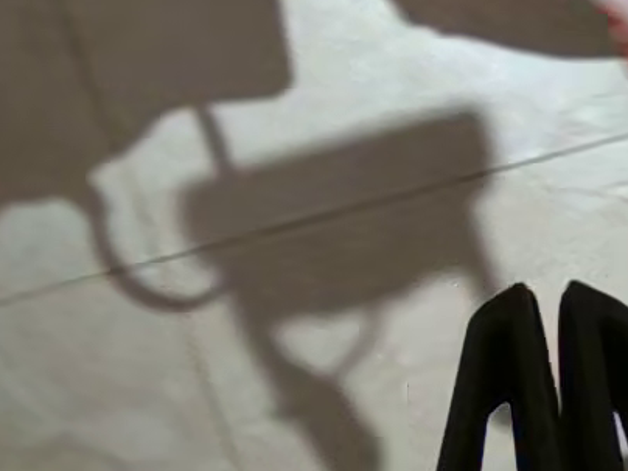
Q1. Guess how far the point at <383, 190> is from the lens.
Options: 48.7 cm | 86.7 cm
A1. 48.7 cm

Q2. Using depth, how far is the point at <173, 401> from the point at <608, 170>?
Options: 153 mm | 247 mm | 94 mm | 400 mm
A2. 247 mm

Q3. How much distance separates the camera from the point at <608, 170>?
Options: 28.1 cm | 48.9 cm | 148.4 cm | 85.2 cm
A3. 48.9 cm

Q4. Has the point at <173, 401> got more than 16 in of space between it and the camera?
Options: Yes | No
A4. Yes

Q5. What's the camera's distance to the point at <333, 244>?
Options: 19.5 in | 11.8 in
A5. 19.5 in

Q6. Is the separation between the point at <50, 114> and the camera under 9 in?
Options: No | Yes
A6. No

